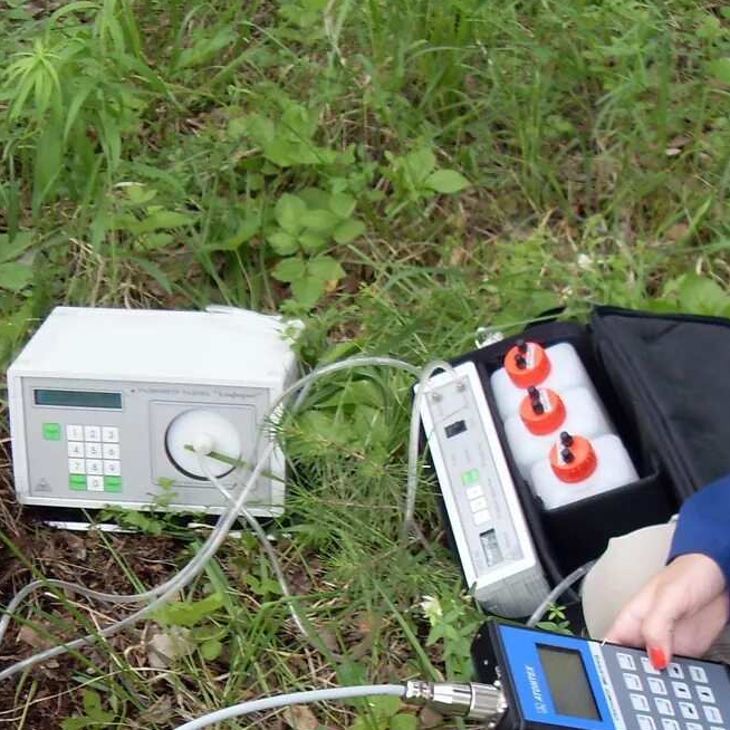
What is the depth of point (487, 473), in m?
2.127
